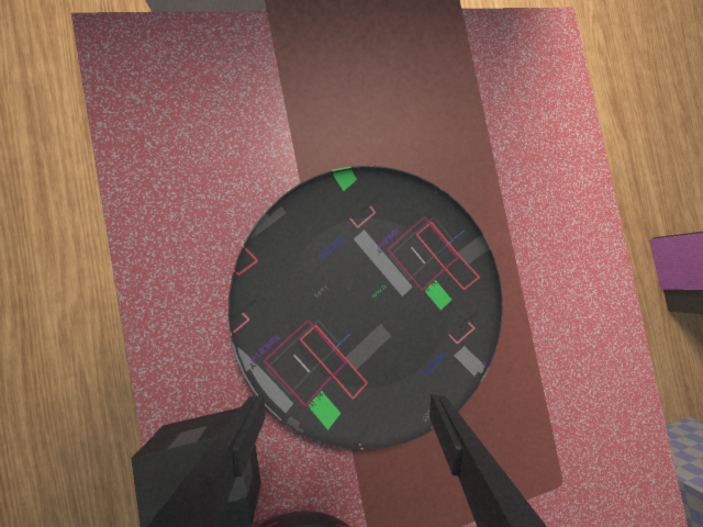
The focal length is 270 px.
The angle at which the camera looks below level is 80 degrees.
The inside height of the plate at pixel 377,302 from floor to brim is 1.9 cm.
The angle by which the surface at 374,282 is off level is 0 degrees.
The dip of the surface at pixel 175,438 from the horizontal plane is 90 degrees.
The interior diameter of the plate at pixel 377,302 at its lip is 24.7 cm.
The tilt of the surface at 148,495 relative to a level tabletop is 0 degrees.
